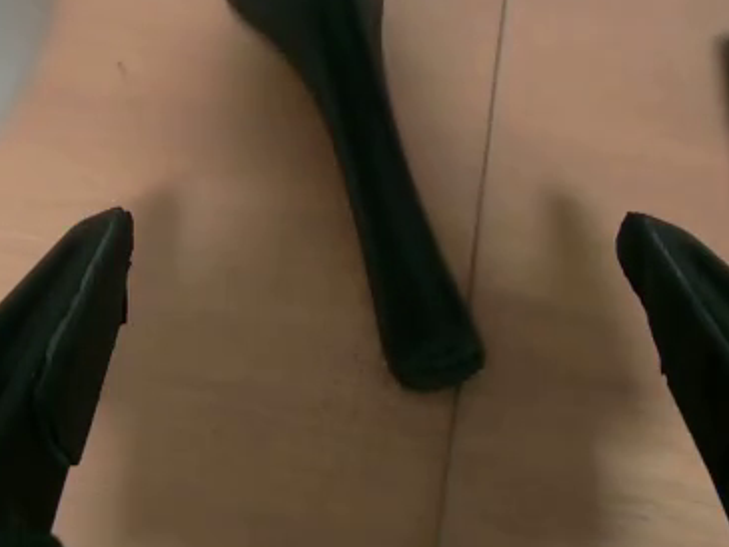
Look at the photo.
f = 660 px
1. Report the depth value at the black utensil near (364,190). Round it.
about 18 centimetres
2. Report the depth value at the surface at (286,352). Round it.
about 18 centimetres
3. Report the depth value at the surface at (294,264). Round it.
about 19 centimetres
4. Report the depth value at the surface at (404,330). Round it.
about 17 centimetres
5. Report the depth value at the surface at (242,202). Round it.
about 19 centimetres
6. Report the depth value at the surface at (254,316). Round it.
about 18 centimetres
